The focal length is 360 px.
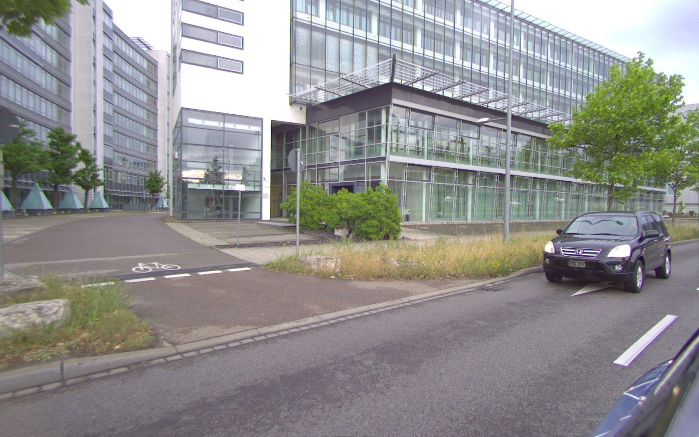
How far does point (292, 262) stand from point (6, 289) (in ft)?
16.7

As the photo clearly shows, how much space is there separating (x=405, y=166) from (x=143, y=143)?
235 feet

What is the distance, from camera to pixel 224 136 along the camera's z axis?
33.8 metres

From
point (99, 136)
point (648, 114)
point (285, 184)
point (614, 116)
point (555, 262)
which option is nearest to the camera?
point (555, 262)

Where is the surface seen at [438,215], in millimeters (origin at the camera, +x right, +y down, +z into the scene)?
(8463, 129, 32564)

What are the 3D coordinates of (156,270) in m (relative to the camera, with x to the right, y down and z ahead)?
(-4.26, 1.22, 8.18)

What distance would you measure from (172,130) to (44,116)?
82.4 ft

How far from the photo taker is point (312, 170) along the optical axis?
3188 centimetres

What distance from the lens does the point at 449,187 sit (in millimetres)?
28673

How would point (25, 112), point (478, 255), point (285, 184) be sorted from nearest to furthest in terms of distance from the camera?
point (478, 255), point (285, 184), point (25, 112)

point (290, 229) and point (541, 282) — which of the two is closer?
point (541, 282)

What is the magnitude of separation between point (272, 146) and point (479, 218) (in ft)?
64.1

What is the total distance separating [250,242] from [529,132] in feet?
91.2

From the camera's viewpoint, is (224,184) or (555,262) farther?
(224,184)

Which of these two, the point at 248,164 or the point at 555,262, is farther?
the point at 248,164

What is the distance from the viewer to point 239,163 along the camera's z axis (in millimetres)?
31328

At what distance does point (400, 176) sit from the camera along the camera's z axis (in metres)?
27.4

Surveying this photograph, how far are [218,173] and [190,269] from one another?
21404 mm

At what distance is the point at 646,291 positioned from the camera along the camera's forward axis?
23.9 ft

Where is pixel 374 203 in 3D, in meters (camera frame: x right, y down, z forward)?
(1.42, -0.51, 17.13)

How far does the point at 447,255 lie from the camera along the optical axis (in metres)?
9.37

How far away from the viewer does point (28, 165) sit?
3043 centimetres

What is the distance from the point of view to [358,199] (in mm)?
16303
